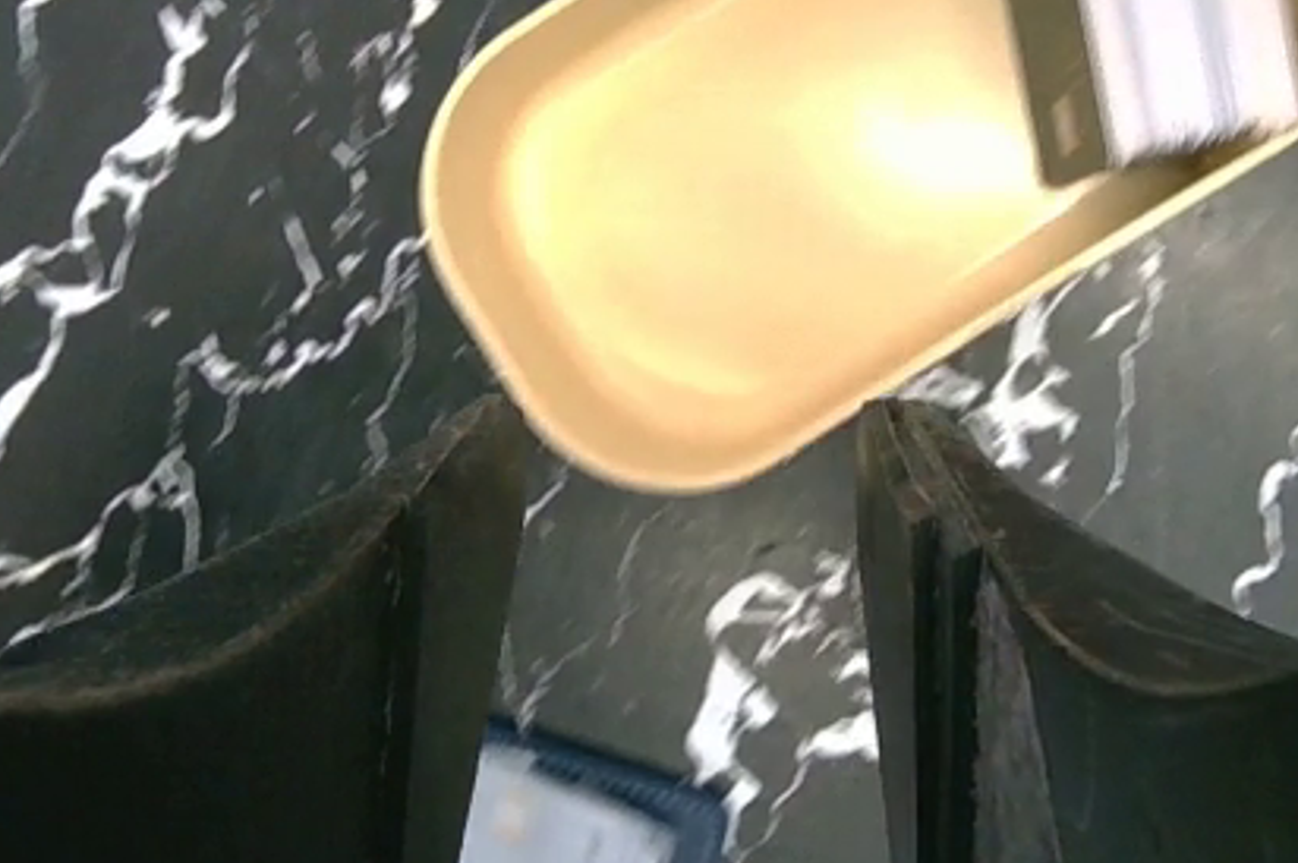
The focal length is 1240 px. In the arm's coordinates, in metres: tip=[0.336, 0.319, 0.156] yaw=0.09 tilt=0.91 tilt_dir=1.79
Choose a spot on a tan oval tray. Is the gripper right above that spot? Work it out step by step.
Tan oval tray: at (754, 177)
Going straight down, the gripper lands at: (798, 364)
Gap right in the picture ≈ -0.010 m
Gap up in the picture ≈ 0.042 m
Picture right, in the arm's axes = (cos(yaw), sin(yaw)) = (cos(0.09), sin(0.09)) = (0.996, 0.090)
Picture up, in the arm's axes = (-sin(yaw), cos(yaw)) = (-0.090, 0.996)
Move = gap right × picture right + gap up × picture up = -0.010 × (0.996, 0.090) + 0.042 × (-0.090, 0.996) = (-0.014, 0.041) m
New position = tip + move = (0.336, 0.319) + (-0.014, 0.041) = (0.322, 0.360) m
Distance to move = √((-0.014)² + 0.041²) = 0.043 m
Lined up (within 0.02 m)? 0.043 ≥ 0.02, so no
